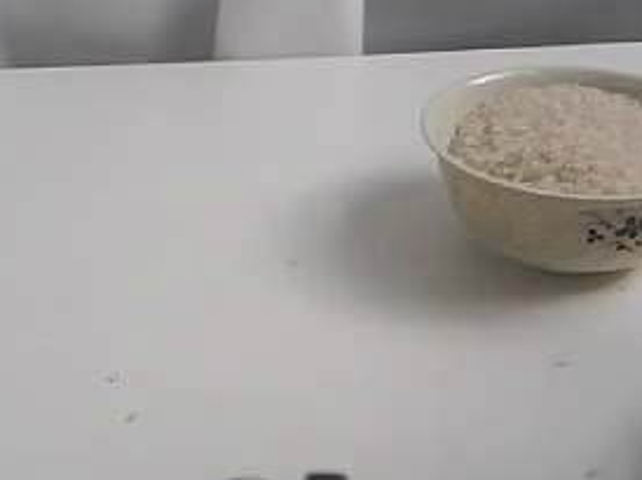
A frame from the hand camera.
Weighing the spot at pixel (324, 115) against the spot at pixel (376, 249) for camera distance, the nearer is the spot at pixel (376, 249).
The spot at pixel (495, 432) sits 16 in from the camera.
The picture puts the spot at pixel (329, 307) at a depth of 18 in.
